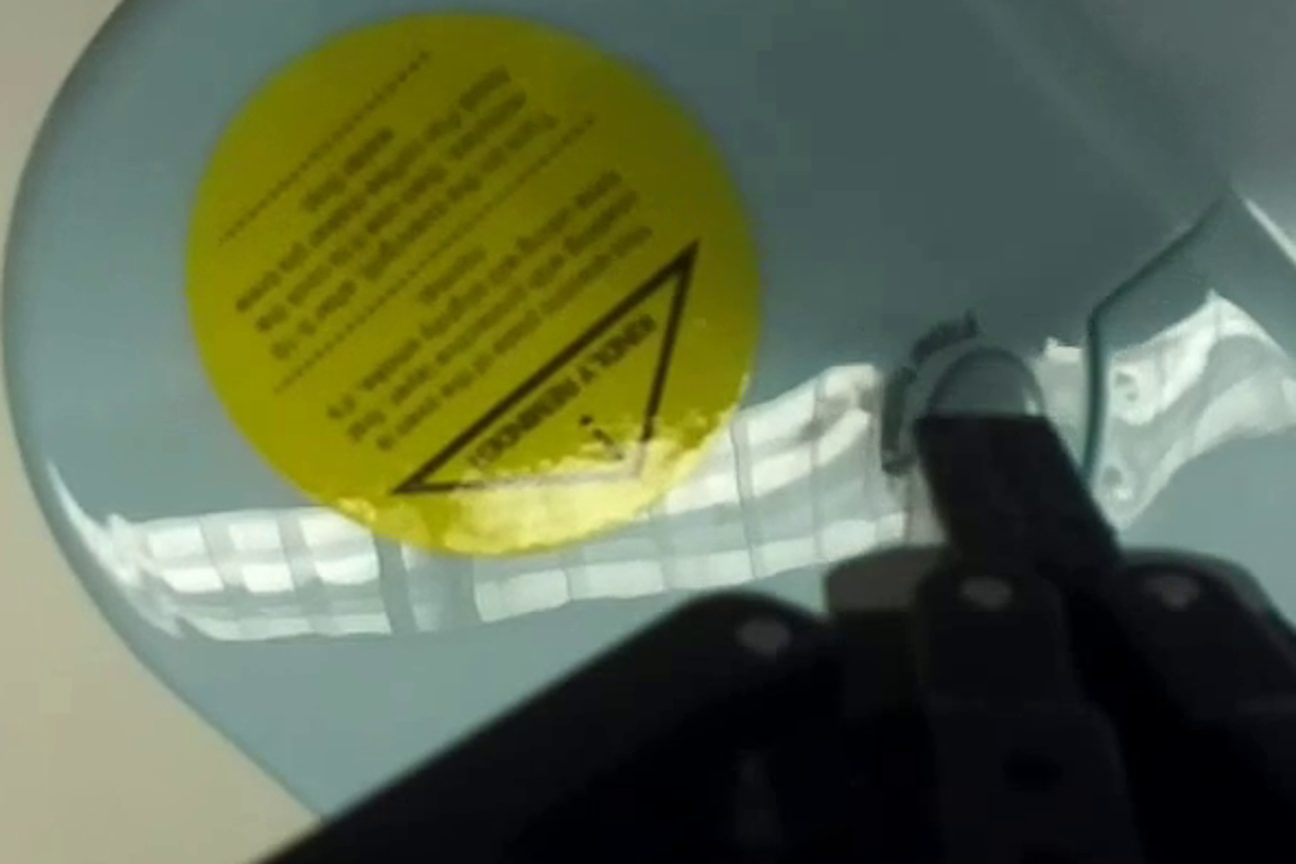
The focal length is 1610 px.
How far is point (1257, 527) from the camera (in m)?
0.188
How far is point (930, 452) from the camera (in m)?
0.158
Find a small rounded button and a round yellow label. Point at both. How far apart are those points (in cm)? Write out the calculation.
Small rounded button: at (979, 389), depth ≈ 17.9 cm
Round yellow label: at (476, 279), depth ≈ 18.0 cm
Gap in the image plane ≈ 5.7 cm
Depth gap = 18.0 − 17.9 = 0.1 cm
Distance = √(gap in the image plane² + depth gap²) = √(5.7² + 0.1²) = 5.7 cm
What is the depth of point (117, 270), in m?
0.180
